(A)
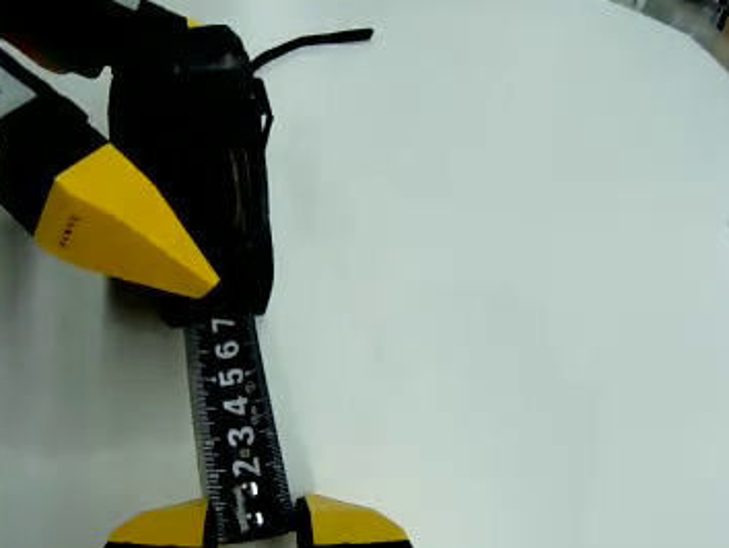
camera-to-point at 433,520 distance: 124mm
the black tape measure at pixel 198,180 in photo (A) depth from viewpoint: 112mm
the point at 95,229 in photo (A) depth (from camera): 88mm
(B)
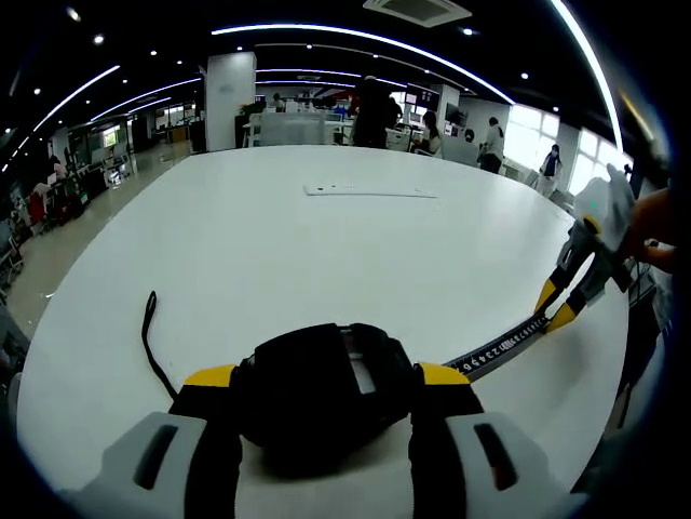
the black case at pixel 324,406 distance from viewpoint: 63mm
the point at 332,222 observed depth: 326mm
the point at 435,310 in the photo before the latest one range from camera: 167mm
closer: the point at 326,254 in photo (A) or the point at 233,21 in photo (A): the point at 326,254 in photo (A)
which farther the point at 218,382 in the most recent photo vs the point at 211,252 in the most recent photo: the point at 211,252 in the most recent photo
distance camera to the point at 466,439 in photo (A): 141mm
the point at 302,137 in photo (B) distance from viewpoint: 1394mm
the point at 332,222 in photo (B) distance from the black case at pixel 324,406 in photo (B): 284mm
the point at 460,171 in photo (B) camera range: 878mm
